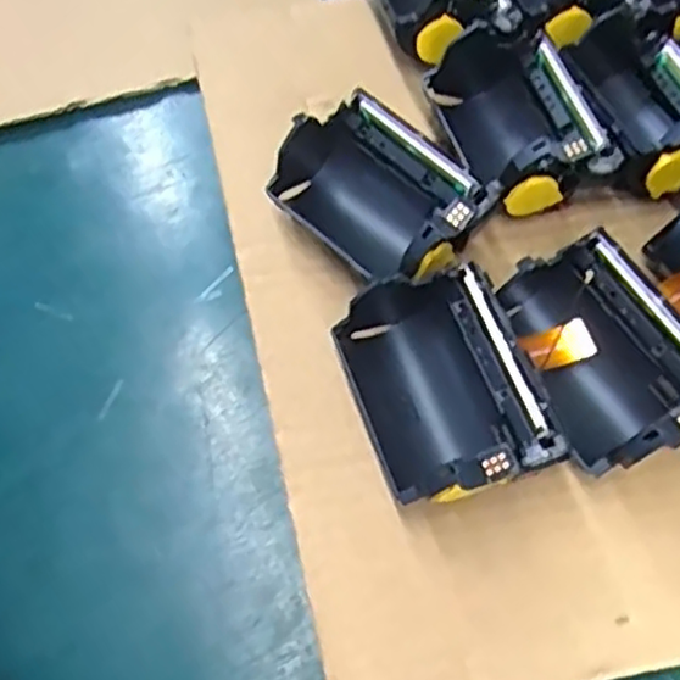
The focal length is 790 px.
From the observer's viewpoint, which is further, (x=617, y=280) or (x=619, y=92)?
(x=619, y=92)

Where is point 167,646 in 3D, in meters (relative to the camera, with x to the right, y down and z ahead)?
(-0.064, 0.112, 0.297)

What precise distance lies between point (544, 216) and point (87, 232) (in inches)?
8.26

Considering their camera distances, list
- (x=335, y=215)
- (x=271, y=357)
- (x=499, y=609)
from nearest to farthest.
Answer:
(x=499, y=609) → (x=271, y=357) → (x=335, y=215)

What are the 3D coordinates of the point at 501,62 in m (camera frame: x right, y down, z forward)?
(0.065, -0.113, 0.324)

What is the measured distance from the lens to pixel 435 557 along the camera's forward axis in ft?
0.87

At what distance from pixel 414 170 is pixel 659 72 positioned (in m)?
0.12

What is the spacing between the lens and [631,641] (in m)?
0.26

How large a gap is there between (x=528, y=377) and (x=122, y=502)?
165mm

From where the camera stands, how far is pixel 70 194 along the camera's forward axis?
0.38 meters

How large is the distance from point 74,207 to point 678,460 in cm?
28.2

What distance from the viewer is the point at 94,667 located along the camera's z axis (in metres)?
0.29

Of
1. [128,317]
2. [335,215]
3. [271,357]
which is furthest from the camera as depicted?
[128,317]

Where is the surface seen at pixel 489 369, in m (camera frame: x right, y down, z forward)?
(0.048, 0.009, 0.266)

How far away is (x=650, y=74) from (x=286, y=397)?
0.20 meters

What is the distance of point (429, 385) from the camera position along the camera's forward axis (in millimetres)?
281

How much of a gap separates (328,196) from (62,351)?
138mm

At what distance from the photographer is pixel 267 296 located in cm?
29.5

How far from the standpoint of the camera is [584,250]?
0.911 ft

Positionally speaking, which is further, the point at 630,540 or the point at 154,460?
the point at 154,460

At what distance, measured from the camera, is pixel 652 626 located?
10.32 inches

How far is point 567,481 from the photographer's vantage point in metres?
0.28

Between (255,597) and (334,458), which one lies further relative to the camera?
(255,597)
